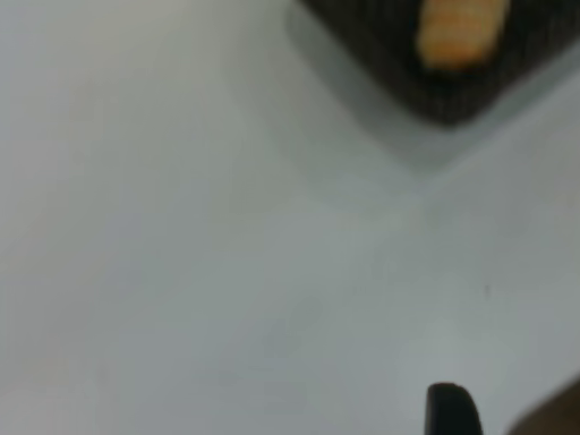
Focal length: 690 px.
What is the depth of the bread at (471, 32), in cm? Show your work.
Actual size ≈ 5.5 cm
Endpoints: (418, 32), (501, 32)
Size in the image = 501 − 418 = 83 px
Depth = focal length × actual size / size in the image = 690 × 5.5 / 83 = 45.7 cm
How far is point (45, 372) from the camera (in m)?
0.529
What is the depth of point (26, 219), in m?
0.554
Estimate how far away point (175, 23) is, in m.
0.575
